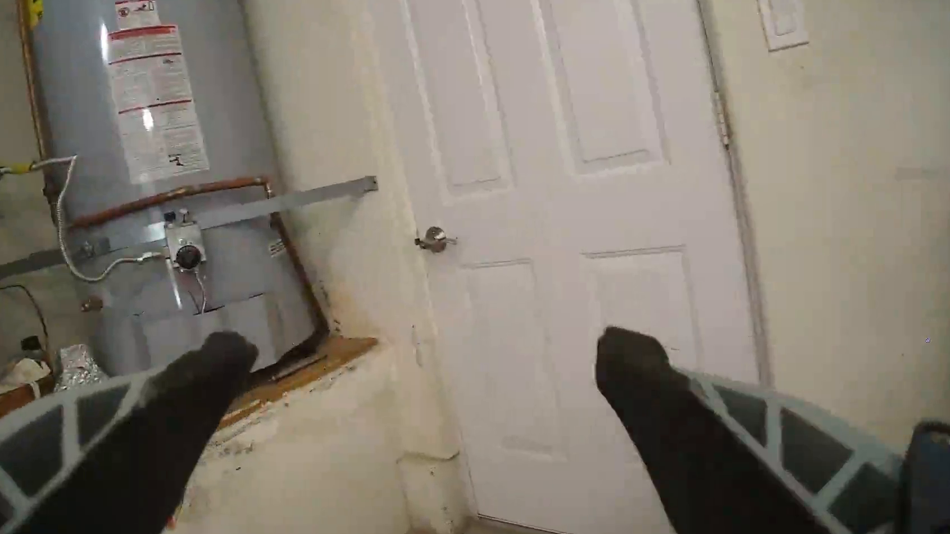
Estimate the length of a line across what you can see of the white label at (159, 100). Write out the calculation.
True size ≈ 18.8 cm
Edges: (116, 110), (191, 93)
Size in pixels = √((191 − 116)² + (110 − 93)²) = 77 px
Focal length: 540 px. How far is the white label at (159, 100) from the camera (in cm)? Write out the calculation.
Distance = focal length × true size / size in pixels = 540 × 18.8 / 77 = 131.8 cm
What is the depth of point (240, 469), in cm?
118.4
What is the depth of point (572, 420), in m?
1.33
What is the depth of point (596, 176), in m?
1.19
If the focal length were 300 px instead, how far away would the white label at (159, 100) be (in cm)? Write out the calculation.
Distance = focal length × true size / size in pixels = 300 × 18.8 / 77 = 73.2 cm
